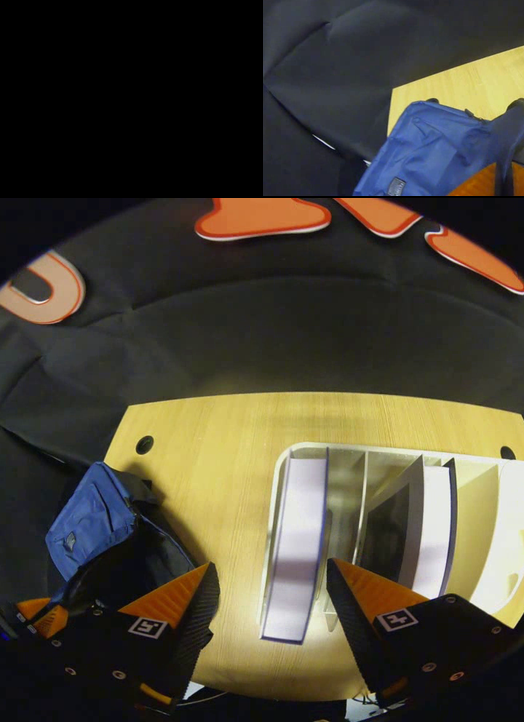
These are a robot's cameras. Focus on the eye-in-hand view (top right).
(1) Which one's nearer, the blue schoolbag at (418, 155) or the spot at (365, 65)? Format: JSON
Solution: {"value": "blue schoolbag at (418, 155)"}
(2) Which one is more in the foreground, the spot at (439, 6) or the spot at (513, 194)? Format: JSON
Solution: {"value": "spot at (513, 194)"}
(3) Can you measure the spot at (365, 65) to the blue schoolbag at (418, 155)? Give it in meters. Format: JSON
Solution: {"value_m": 0.406}
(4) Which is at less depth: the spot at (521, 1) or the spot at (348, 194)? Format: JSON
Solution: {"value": "spot at (521, 1)"}
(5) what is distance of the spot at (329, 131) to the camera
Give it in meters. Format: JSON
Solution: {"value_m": 0.729}
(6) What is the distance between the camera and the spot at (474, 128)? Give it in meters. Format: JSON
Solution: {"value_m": 0.359}
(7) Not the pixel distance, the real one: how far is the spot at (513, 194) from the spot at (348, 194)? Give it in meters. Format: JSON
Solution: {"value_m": 0.644}
